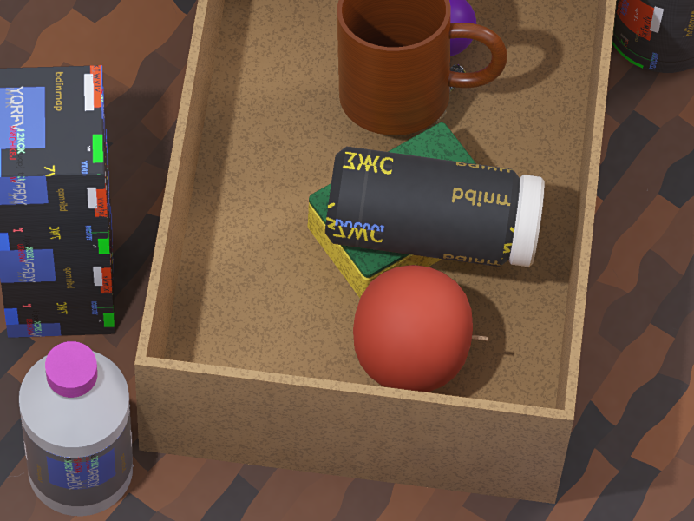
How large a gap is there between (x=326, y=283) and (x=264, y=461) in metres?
0.13

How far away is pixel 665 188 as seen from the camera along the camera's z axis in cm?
210.2

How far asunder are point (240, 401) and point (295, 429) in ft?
0.14

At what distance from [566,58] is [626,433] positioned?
0.28 metres

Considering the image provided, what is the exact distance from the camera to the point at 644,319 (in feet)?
6.75

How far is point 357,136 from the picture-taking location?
2110mm

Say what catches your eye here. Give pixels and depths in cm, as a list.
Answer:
- mug (404, 62): 201.7 cm
- jar (434, 207): 197.7 cm

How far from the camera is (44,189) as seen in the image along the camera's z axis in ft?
6.14

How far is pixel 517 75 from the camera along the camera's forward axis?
84.09 inches

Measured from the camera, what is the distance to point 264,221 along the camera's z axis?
2.08 metres

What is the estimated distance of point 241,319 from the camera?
2043 millimetres

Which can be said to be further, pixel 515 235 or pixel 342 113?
pixel 342 113

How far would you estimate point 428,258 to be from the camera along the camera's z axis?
2052 mm

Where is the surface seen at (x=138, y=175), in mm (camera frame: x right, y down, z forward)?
(-136, -55, 2093)

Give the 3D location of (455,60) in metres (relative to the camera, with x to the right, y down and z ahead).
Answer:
(0.072, -0.133, 2.140)

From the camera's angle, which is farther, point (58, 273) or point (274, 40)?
point (274, 40)

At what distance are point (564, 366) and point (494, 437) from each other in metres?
0.08
